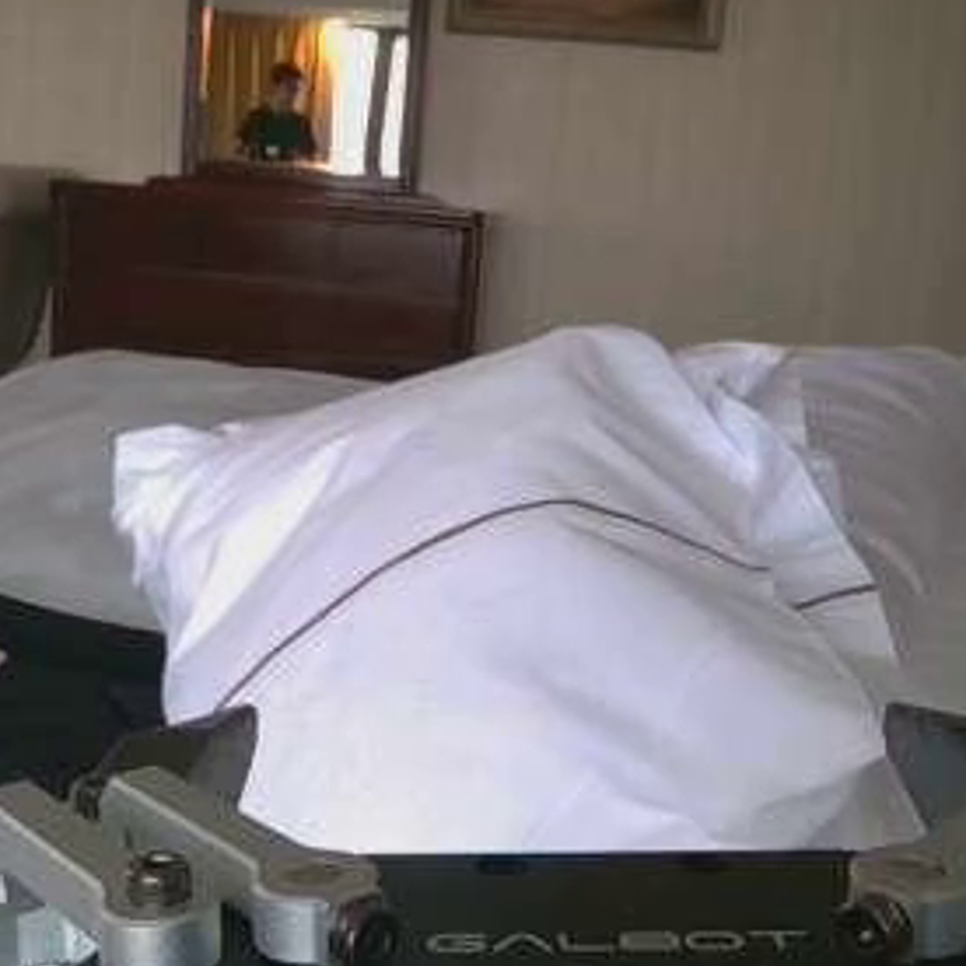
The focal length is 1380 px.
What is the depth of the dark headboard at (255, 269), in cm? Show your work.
Physical span ≈ 111.3 cm
Opposite edges: (59, 254), (478, 287)
Span in the image = √((478 − 59)² + (287 − 254)²) = 420 px
Depth = focal length × physical span / span in the image = 1380 × 111.3 / 420 = 365.7 cm
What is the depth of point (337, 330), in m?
3.635
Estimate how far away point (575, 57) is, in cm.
393.2
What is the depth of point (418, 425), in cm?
67.0
